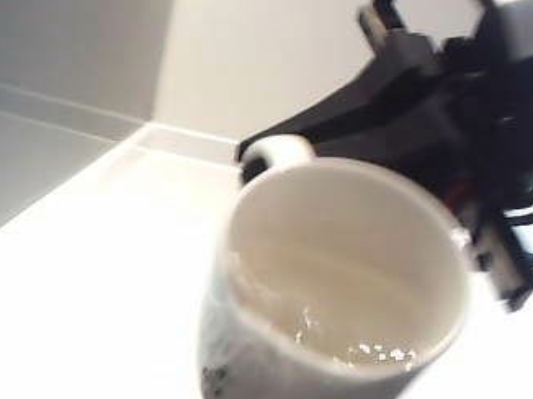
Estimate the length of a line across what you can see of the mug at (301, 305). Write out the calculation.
True span: about 8.3 cm
Endpoints: (209, 284), (452, 342)
Span in the image = sqrt((452 - 209)^2 + (342 - 284)^2) = 250 px
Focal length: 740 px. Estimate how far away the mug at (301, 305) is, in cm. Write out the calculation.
Depth = focal length * true span / span in the image = 740 * 8.3 / 250 = 24.6 cm
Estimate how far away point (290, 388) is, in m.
0.255
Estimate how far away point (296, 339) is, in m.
0.258
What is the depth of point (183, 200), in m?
1.109
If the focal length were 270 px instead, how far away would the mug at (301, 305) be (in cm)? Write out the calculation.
Depth = focal length * true span / span in the image = 270 * 8.3 / 250 = 9.0 cm
